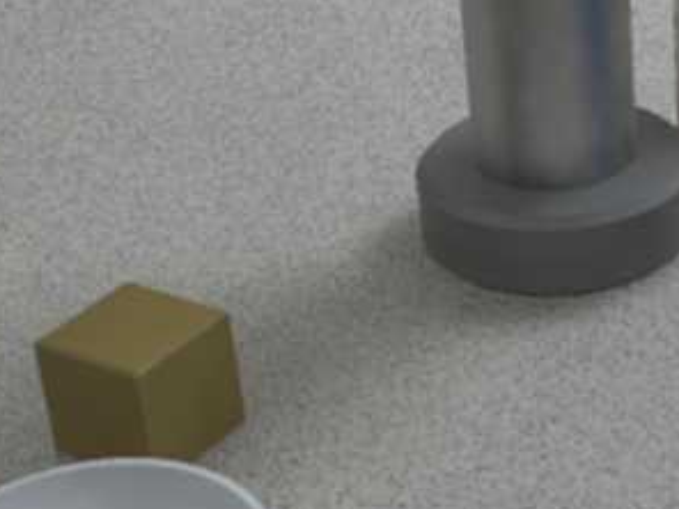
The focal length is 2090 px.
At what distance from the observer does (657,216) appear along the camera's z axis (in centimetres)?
77.9

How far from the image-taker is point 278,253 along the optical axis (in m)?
0.841

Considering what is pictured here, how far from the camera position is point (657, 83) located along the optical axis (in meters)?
0.944

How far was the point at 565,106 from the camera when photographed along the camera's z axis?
0.770 m

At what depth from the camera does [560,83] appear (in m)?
0.766

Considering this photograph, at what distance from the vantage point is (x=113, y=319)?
2.341 feet

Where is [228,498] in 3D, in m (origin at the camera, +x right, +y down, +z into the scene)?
(-0.035, 0.076, 0.653)

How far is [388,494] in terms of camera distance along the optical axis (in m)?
0.687

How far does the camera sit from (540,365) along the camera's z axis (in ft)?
2.448

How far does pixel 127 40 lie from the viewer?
41.41 inches
